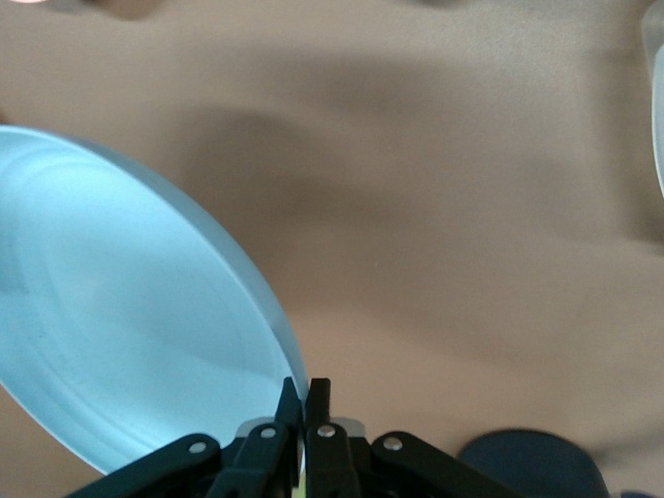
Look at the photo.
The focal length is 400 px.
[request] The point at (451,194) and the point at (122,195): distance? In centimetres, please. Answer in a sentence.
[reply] The vector from the point at (451,194) to the point at (122,195) has a length of 26.7cm.
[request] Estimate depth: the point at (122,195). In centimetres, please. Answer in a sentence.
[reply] Relative to the camera, the point at (122,195) sits at a depth of 15.0cm.
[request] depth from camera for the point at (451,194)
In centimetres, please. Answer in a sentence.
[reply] The distance from the camera to the point at (451,194) is 34.5cm.
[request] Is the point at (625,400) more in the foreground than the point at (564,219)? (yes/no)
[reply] no
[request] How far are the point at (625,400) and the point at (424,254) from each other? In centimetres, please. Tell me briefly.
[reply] Straight-line distance, the point at (625,400) to the point at (424,254): 24.9cm.
